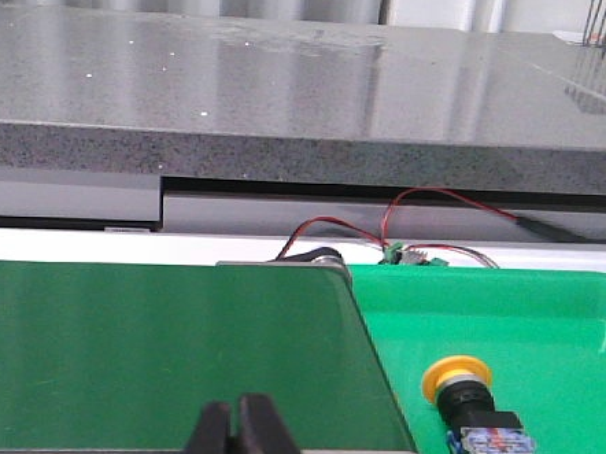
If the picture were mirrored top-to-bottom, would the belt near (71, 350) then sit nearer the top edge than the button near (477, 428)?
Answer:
no
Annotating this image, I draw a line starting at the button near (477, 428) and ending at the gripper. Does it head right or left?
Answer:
left
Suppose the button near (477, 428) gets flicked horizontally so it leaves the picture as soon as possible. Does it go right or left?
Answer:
right
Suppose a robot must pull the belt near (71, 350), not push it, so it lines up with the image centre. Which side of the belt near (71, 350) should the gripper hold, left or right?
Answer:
right
